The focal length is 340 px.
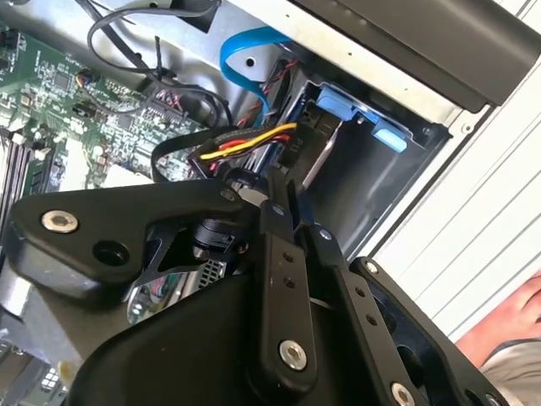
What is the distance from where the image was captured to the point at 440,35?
12.9 centimetres

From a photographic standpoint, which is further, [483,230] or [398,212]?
[483,230]

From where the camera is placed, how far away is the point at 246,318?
0.076 metres

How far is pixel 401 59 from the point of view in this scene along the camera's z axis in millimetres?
133

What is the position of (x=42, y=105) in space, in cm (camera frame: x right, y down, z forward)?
(-20.0, -8.6, 29.2)

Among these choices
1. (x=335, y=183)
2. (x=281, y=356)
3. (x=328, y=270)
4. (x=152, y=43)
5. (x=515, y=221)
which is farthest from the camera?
(x=515, y=221)

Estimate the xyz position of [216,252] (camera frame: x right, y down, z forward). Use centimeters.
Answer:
(-1.7, 1.6, 11.0)

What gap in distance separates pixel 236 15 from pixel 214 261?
14.4 centimetres

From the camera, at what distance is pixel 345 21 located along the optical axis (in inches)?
5.02

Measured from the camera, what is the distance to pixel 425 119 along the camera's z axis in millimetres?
146

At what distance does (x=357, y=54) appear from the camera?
5.22 inches

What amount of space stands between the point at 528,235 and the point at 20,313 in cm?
45.3

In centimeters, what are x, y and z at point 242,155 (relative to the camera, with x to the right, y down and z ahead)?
(-1.3, -2.3, 16.2)

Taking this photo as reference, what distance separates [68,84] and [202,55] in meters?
0.158

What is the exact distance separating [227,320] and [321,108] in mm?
115

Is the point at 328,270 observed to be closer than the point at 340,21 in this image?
Yes

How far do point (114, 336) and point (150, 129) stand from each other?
267mm

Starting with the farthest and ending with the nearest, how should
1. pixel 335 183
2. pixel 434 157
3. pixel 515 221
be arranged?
pixel 515 221, pixel 335 183, pixel 434 157

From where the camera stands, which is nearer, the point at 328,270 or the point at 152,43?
the point at 328,270

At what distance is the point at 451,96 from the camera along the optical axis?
139mm

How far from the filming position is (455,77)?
0.442ft

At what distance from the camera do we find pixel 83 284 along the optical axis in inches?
2.55

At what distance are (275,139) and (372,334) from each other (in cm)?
10.9
